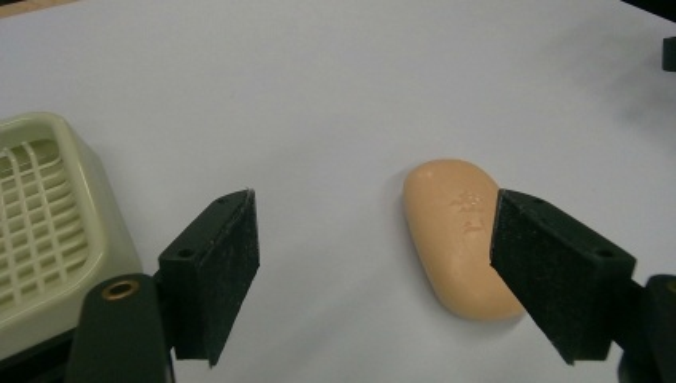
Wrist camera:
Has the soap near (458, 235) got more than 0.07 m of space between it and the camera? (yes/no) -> Yes
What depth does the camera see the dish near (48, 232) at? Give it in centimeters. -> About 16.6 cm
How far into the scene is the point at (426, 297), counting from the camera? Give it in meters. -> About 0.173 m
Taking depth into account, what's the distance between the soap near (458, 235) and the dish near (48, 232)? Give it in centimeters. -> About 19.8 cm
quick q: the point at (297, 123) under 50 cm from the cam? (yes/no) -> Yes
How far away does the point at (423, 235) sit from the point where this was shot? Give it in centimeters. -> About 17.2 cm
